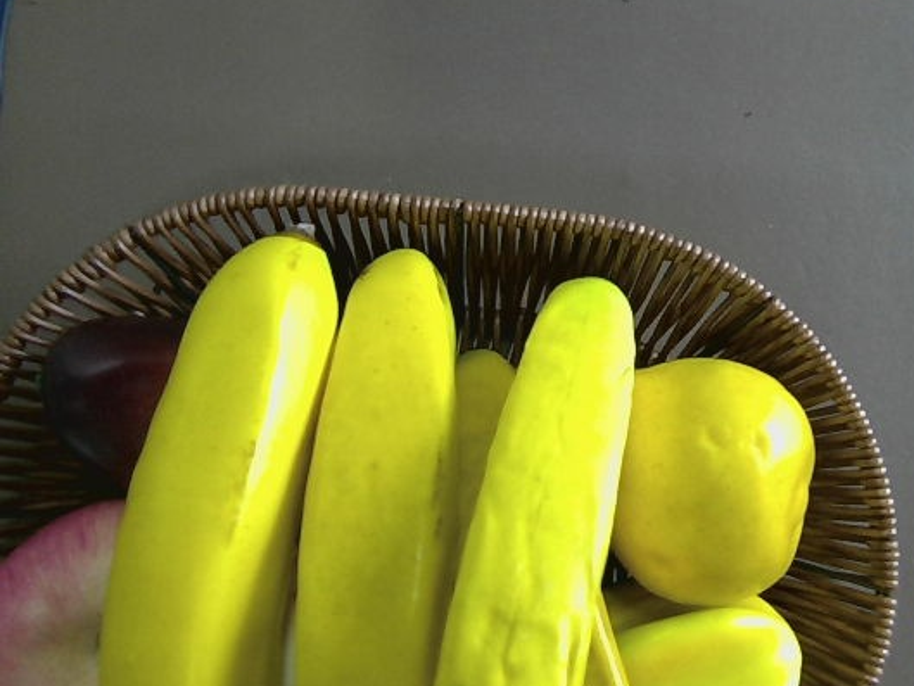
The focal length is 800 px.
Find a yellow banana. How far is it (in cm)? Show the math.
Position in the image: (201, 567)
Endpoints: (130, 483), (300, 504)
Span in pixels = √((300 − 130)² + (504 − 483)²) = 171 px
Real span ≈ 4.5 cm
Depth = focal length × real span ÷ span in pixels = 800 × 4.5 ÷ 171 = 21.1 cm
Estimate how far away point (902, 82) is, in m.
0.308
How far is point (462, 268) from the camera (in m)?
0.278
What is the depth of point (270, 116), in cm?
30.6
